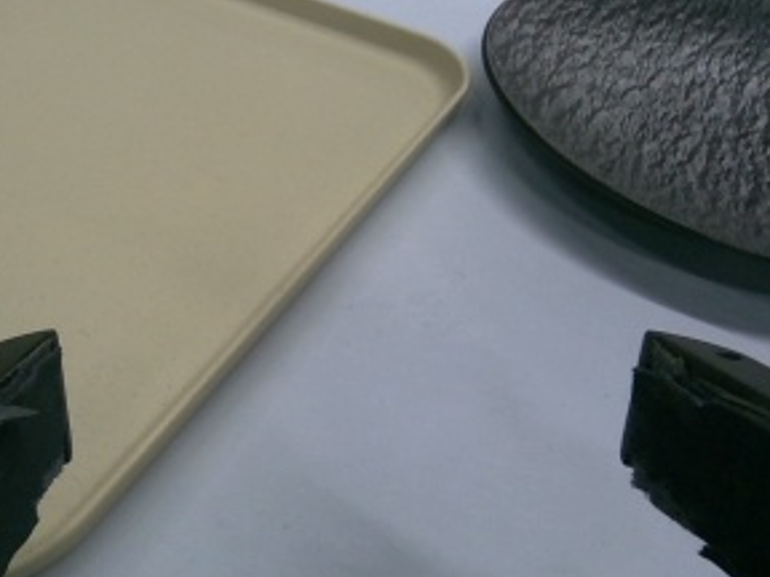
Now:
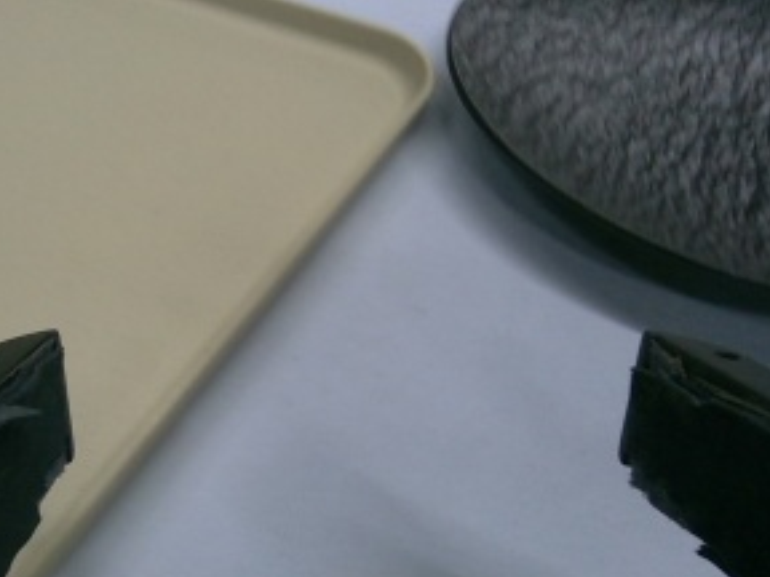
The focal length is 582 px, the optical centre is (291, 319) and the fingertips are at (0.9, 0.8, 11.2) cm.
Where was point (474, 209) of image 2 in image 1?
[505, 193]
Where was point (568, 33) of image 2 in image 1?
[586, 47]
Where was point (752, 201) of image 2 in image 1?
[751, 197]
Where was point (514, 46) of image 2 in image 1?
[539, 55]
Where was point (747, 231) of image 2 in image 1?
[747, 219]
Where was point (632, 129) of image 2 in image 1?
[644, 133]
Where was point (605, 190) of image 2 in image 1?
[624, 178]
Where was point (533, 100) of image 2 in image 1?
[558, 101]
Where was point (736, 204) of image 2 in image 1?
[737, 198]
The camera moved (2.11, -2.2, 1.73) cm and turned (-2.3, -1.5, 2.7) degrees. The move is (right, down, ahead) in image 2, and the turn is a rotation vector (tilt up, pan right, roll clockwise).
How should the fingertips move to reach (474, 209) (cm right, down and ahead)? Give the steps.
In image 1: (505, 193)
Lens distortion: small
Corrected for the turn = (505, 193) rotated by (2.3, 1.5, -2.7) degrees = (518, 156)
Disparity in y = 156 - 209 = -53 px
Pixels from centre = 156 - 319 = -163 px
Depth = (focal length * move down - pixels from centre * move ahead) / disparity = (582 * (-2.2) - (-163) * 1.73) / (-53) = (-1280.4 - (-281.99)) / (-53) = -998.41 / (-53) = 18.8 cm
Right of the camera = (x - centre x) * depth / focal length = (474 - 291) * 18.8 / 582 = 5.9 cm
Down from the camera = (y - centre y) * depth / focal length = (209 - 319) * 18.8 / 582 = -3.6 cm
Offset = (right, down, depth) - fingertips = (5.9, -3.6, 18.8) - (0.9, 0.8, 11.2) = (5.0, -4.4, 7.6) cm
If I closed now, would that point be between the fingertips? no
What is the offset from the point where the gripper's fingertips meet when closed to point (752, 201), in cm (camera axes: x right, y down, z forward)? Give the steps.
In image 1: (751, 197)
Lens distortion: small
Corrected for the turn = (751, 197) rotated by (2.3, 1.5, -2.7) degrees = (774, 147)
Disparity in y = 147 - 201 = -54 px
Pixels from centre = 147 - 319 = -172 px
Depth = (focal length * move down - pixels from centre * move ahead) / disparity = (582 * (-2.2) - (-172) * 1.73) / (-54) = (-1280.4 - (-297.56)) / (-54) = -982.84 / (-54) = 18.2 cm
Right of the camera: about 14.6 cm
Down from the camera: about -3.7 cm
Offset = (right, down, depth) - fingertips = (14.6, -3.7, 18.2) - (0.9, 0.8, 11.2) = (13.7, -4.5, 7.0) cm
If I closed now, would that point be between the fingertips? no
